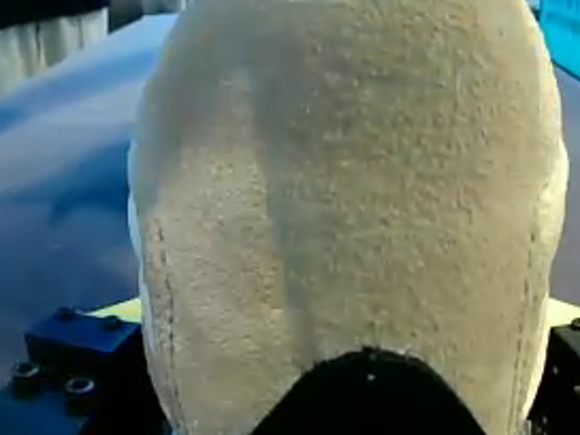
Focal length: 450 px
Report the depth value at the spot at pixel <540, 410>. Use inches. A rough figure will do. About 3 inches.
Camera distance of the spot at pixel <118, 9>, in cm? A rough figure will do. About 200 centimeters.
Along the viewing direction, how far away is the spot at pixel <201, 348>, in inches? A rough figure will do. About 3 inches.
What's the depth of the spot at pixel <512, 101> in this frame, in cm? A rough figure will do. About 6 centimeters.
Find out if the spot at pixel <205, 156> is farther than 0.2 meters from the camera Nope.
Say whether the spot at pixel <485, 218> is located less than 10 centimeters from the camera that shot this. Yep.
